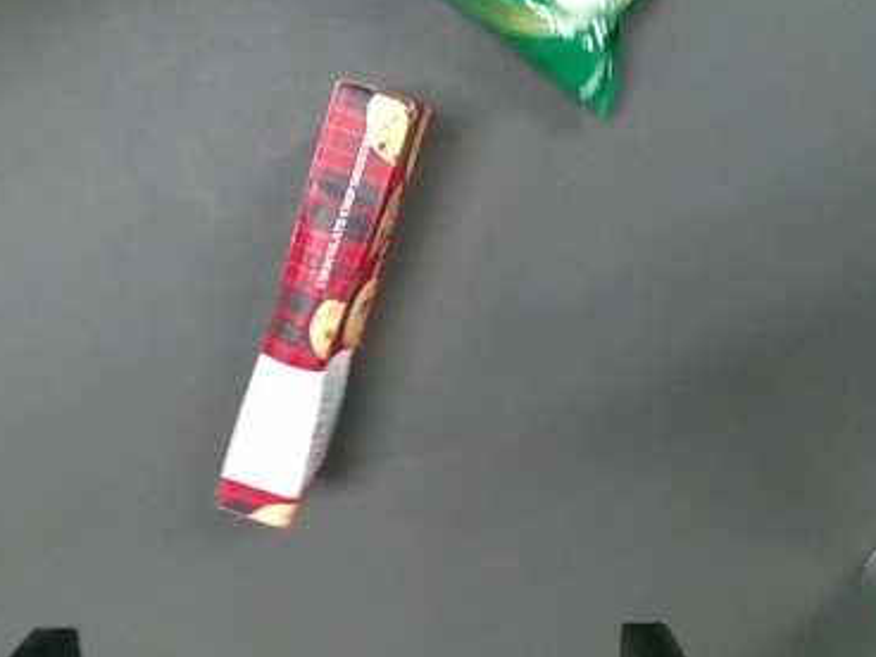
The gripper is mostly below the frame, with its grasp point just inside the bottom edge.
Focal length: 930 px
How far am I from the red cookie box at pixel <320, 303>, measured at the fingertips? I'd put it at 31.3 centimetres.
